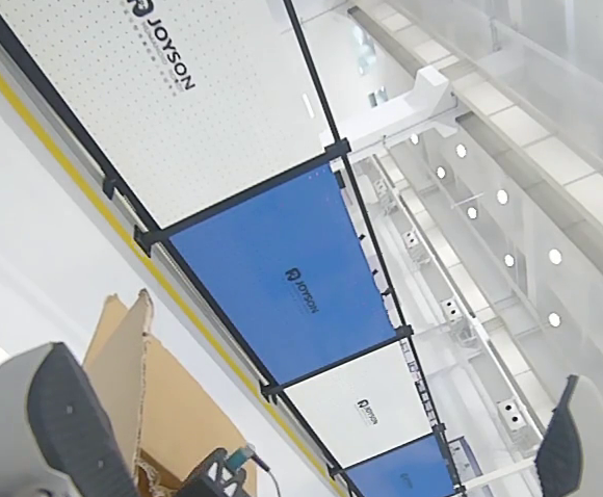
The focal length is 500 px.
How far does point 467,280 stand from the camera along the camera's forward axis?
820.5 cm

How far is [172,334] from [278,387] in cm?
118.9

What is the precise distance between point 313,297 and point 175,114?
51.32 inches

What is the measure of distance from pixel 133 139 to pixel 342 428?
265.6 cm

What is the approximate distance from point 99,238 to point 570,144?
6707 millimetres

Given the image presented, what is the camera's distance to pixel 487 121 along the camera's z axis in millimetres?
7807

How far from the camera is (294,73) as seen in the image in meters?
2.369

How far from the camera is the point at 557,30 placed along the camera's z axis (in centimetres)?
678.9

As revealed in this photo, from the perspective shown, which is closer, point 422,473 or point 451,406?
point 422,473

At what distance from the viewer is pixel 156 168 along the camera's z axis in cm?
250.7

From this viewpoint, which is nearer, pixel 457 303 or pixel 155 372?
pixel 155 372

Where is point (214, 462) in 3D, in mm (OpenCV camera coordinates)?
(-62, 149, 331)

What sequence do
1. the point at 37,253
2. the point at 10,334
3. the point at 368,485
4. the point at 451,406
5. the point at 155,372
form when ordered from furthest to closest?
1. the point at 451,406
2. the point at 368,485
3. the point at 37,253
4. the point at 10,334
5. the point at 155,372

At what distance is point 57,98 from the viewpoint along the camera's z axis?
226.6 cm

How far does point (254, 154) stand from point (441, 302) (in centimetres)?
600.6

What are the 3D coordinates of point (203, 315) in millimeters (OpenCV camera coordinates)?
(-586, 401, 2992)

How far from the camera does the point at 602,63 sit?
6249mm

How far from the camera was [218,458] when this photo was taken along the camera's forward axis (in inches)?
13.28

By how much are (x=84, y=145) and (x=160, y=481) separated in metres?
2.226

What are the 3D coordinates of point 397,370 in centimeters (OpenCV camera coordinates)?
(72.4, 90.3, 360.4)

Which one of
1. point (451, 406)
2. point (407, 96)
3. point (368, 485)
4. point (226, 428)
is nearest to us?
point (226, 428)

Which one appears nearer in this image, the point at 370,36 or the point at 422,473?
the point at 422,473

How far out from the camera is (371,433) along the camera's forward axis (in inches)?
155.56
